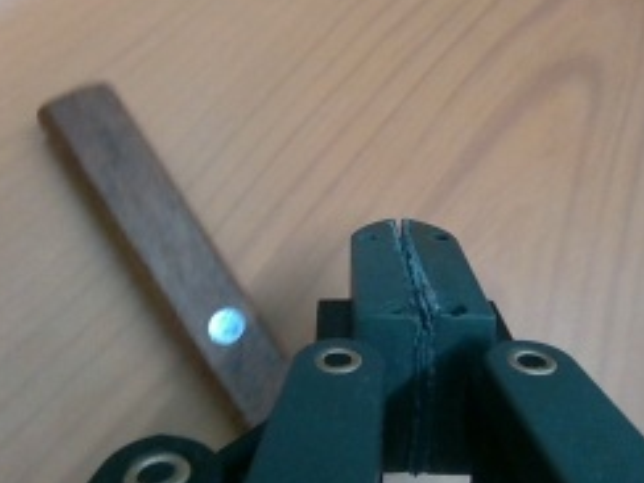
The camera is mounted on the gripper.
Operator: Which one's nearer, the spot at pixel (468, 439) or the spot at pixel (17, 415)?
A) the spot at pixel (17, 415)
B) the spot at pixel (468, 439)
Robot: B) the spot at pixel (468, 439)
Operator: The spot at pixel (40, 201) and the spot at pixel (531, 88): which of them is farther from the lens?
A) the spot at pixel (40, 201)
B) the spot at pixel (531, 88)
Robot: B) the spot at pixel (531, 88)
Operator: Which is farther away in this picture, the spot at pixel (64, 291) or the spot at pixel (597, 109)?
A) the spot at pixel (597, 109)
B) the spot at pixel (64, 291)
Robot: A) the spot at pixel (597, 109)
